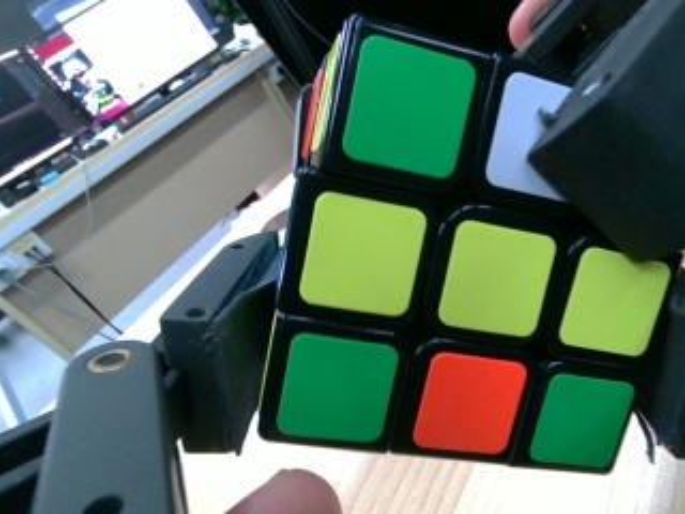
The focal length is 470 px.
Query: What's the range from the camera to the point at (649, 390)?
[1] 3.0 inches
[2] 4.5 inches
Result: 1
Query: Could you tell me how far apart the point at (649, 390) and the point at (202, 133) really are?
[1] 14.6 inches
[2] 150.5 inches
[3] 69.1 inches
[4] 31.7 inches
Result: 3
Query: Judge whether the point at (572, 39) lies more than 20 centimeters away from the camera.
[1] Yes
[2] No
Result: 2
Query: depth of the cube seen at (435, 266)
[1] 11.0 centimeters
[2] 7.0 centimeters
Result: 2
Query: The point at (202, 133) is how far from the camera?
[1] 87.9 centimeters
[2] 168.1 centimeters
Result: 2
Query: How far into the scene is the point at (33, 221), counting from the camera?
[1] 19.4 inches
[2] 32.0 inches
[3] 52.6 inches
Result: 3
